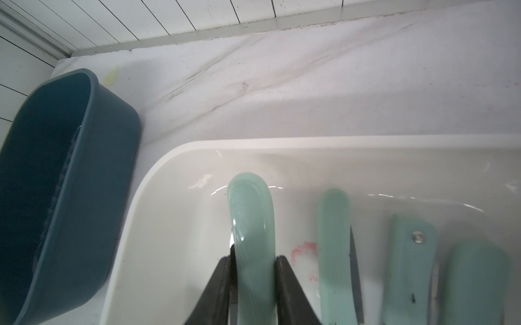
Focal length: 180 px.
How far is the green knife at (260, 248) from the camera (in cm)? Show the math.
True size ≈ 1.9 cm
Opposite edges: (235, 250), (275, 247)
Size in the image = √((275 − 235)² + (250 − 247)²) = 40 px
Depth = focal length × true size / size in the image = 180 × 1.9 / 40 = 8.6 cm
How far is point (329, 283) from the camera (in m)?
0.119
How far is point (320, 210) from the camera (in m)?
0.133
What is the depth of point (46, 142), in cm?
25.6
